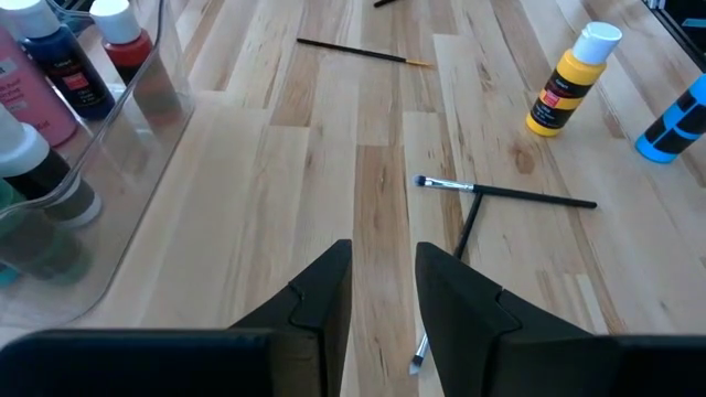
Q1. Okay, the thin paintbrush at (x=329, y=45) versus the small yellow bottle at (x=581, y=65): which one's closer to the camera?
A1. small yellow bottle

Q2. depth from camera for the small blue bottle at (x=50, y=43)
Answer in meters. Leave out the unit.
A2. 0.266

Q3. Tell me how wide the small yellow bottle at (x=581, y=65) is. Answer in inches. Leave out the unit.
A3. 1.3

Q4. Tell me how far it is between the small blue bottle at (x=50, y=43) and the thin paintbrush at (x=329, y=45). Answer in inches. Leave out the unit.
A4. 9.9

